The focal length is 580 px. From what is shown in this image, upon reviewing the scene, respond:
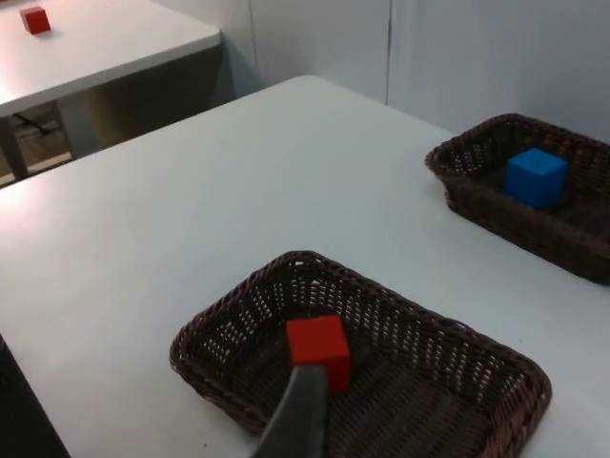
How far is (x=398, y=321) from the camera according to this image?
21.58 inches

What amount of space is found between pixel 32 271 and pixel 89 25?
37.47 inches

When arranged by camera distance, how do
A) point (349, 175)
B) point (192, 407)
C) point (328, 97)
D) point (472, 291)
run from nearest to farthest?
point (192, 407) < point (472, 291) < point (349, 175) < point (328, 97)

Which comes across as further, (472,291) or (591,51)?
(591,51)

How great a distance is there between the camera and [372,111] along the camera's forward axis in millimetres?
1000

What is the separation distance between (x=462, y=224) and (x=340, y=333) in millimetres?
296

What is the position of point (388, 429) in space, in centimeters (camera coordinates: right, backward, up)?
(7.2, -49.9, -15.8)

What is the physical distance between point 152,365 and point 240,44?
0.905 m

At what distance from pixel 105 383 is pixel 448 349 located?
32.8 cm

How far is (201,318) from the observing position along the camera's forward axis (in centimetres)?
54.4

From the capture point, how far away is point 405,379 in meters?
0.540

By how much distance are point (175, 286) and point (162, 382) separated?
0.450ft

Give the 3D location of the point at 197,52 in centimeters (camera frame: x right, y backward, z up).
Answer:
(-25.4, -140.7, 46.5)

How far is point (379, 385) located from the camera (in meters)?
0.535

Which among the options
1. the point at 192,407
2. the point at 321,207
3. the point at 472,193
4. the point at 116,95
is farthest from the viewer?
the point at 116,95

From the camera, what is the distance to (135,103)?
1.629 metres

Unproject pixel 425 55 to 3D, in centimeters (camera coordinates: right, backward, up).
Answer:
(18.8, -90.1, 29.2)

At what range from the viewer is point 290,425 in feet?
0.295

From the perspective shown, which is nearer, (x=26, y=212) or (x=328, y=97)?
(x=26, y=212)

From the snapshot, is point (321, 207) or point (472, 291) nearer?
point (472, 291)

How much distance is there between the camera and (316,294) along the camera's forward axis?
0.604 metres

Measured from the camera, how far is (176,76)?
1.519 m

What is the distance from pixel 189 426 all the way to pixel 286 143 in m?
0.522
